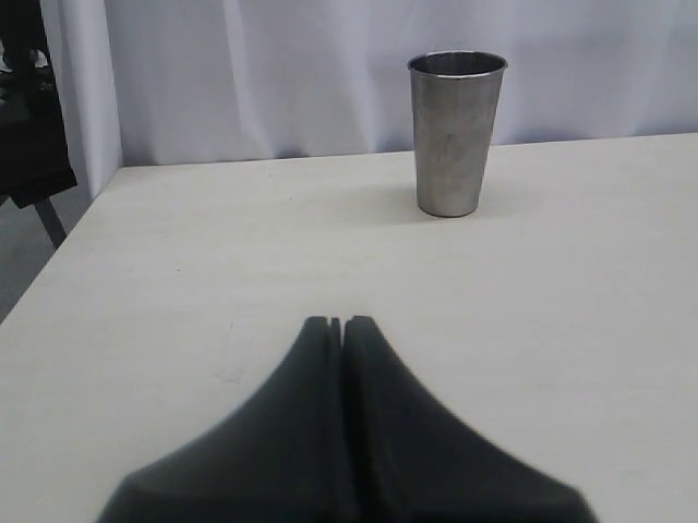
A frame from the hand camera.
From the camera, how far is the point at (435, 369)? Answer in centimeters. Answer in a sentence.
The estimated depth of the point at (435, 369) from the camera is 36.3 cm.
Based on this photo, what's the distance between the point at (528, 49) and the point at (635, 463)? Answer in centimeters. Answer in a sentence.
The real-world distance between the point at (528, 49) and the point at (635, 463) is approximately 48.9 cm.
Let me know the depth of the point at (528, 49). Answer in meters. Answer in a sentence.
The depth of the point at (528, 49) is 0.638 m.
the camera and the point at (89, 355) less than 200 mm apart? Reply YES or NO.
NO
